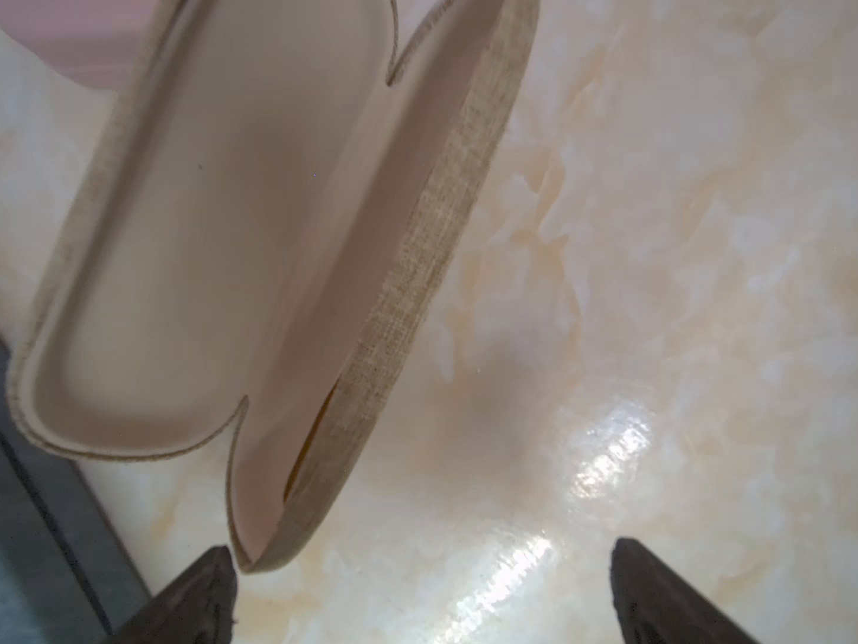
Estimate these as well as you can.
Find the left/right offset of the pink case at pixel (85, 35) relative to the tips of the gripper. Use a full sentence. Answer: For the fingers to line up with the pink case at pixel (85, 35), the hand should shift 10.8 centimetres to the left.
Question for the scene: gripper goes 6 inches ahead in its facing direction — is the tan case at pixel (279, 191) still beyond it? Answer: No.
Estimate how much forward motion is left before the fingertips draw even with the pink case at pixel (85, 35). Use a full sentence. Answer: Projected onto the approach axis, the distance from the fingertips to the pink case at pixel (85, 35) comes to 9.3 centimetres.
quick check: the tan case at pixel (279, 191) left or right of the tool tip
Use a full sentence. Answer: Relative to my fingers, the tan case at pixel (279, 191) is on my left.
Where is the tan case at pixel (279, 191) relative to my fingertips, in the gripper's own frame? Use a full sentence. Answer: Go 5.0 centimetres to the left, 7.2 centimetres up and 8.8 centimetres forward.
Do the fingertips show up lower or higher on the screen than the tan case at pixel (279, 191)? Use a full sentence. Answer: In the image, the fingertips appear lower than the tan case at pixel (279, 191).
